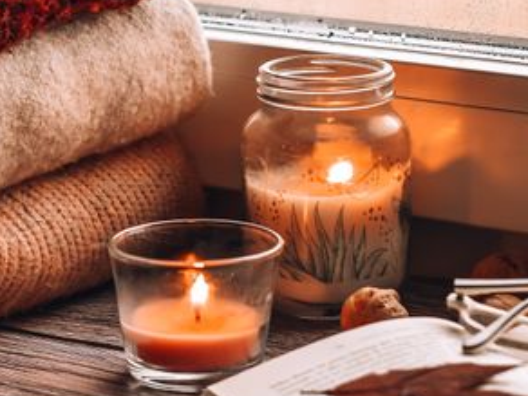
Physically, the glass jar candle at (330,178) is about 5.1 in in length.
The white candle wax at (333,230) measures 3.2 in across.
From the image, the width of the glass jar candle at (330,178) is estimated at 3.2 in.
The photo places the white candle wax at (333,230) at a depth of 39.7 in.
From where the picture was taken, the glass jar candle at (330,178) is about 39.8 in away.
Width-wise, the clear glass candle holder comes in at 3.1 in.
The camera sees the small nut at (369,306) at a depth of 38.1 in.
